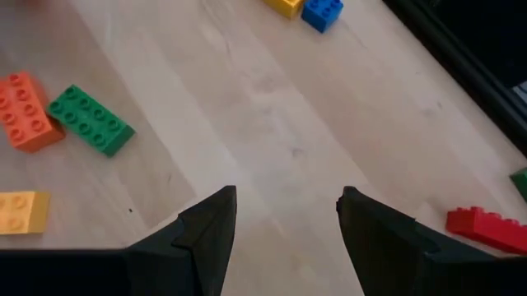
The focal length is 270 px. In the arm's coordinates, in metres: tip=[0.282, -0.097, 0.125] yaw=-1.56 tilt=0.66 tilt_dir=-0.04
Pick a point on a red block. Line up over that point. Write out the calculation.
Red block: at (478, 225)
Going straight down, the gripper lands at: (268, 216)
Error right in the picture ≈ 0.176 m
Error up in the picture ≈ -0.008 m
Picture right, in the arm's axes = (cos(yaw), sin(yaw)) = (cos(-1.56), sin(-1.56)) = (0.011, -1.000)
Picture up, in the arm's axes = (-sin(yaw), cos(yaw)) = (1.000, 0.011)
Move = error right × picture right + error up × picture up = 0.176 × (0.011, -1.000) + (-0.008) × (1.000, 0.011) = (-0.006, -0.176) m
Target = tip + move = (0.282, -0.097) + (-0.006, -0.176) = (0.276, -0.273) m
Distance to move = √((-0.006)² + (-0.176)²) = 0.176 m
Lined up already (within 0.02 m)? 0.176 ≥ 0.02, so no
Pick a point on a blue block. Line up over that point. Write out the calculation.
Blue block: at (321, 12)
Going straight down, the gripper lands at: (268, 216)
Error right in the picture ≈ 0.054 m
Error up in the picture ≈ 0.207 m
Picture right, in the arm's axes = (cos(yaw), sin(yaw)) = (cos(-1.56), sin(-1.56)) = (0.011, -1.000)
Picture up, in the arm's axes = (-sin(yaw), cos(yaw)) = (1.000, 0.011)
Move = error right × picture right + error up × picture up = 0.054 × (0.011, -1.000) + 0.207 × (1.000, 0.011) = (0.208, -0.052) m
Target = tip + move = (0.282, -0.097) + (0.208, -0.052) = (0.490, -0.149) m
Distance to move = √(0.208² + (-0.052)²) = 0.214 m
Lined up already (within 0.02 m)? 0.214 ≥ 0.02, so no
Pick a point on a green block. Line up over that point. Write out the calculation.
Green block: at (76, 109)
Going straight down, the gripper lands at: (268, 216)
Error right in the picture ≈ -0.168 m
Error up in the picture ≈ 0.086 m
Picture right, in the arm's axes = (cos(yaw), sin(yaw)) = (cos(-1.56), sin(-1.56)) = (0.011, -1.000)
Picture up, in the arm's axes = (-sin(yaw), cos(yaw)) = (1.000, 0.011)
Move = error right × picture right + error up × picture up = -0.168 × (0.011, -1.000) + 0.086 × (1.000, 0.011) = (0.084, 0.169) m
Target = tip + move = (0.282, -0.097) + (0.084, 0.169) = (0.366, 0.072) m
Distance to move = √(0.084² + 0.169²) = 0.189 m
Lined up already (within 0.02 m)? 0.189 ≥ 0.02, so no
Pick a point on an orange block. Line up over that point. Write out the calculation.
Orange block: at (22, 205)
Going straight down, the gripper lands at: (268, 216)
Error right in the picture ≈ -0.192 m
Error up in the picture ≈ 0.005 m
Picture right, in the arm's axes = (cos(yaw), sin(yaw)) = (cos(-1.56), sin(-1.56)) = (0.011, -1.000)
Picture up, in the arm's axes = (-sin(yaw), cos(yaw)) = (1.000, 0.011)
Move = error right × picture right + error up × picture up = -0.192 × (0.011, -1.000) + 0.005 × (1.000, 0.011) = (0.003, 0.192) m
Target = tip + move = (0.282, -0.097) + (0.003, 0.192) = (0.285, 0.095) m
Distance to move = √(0.003² + 0.192²) = 0.192 m
Lined up already (within 0.02 m)? 0.192 ≥ 0.02, so no
